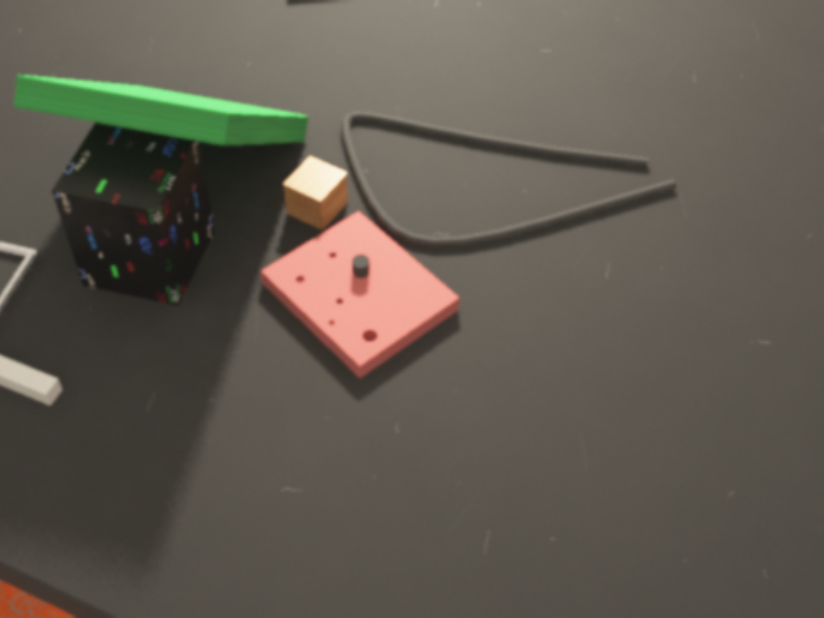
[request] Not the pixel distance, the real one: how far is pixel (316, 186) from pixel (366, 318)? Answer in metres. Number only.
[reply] 0.11
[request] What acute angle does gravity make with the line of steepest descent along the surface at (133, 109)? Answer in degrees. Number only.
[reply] 41
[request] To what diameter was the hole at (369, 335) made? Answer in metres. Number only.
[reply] 0.01
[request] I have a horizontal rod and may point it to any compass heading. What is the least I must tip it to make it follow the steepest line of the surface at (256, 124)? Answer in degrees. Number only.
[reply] 90
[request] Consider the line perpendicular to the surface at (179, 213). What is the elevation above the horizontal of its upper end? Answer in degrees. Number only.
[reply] 0
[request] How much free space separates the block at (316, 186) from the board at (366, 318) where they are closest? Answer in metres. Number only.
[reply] 0.01
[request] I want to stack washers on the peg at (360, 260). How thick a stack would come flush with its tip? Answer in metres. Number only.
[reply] 0.01
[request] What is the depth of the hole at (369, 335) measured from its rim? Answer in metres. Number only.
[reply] 0.01
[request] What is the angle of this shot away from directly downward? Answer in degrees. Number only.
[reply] 39
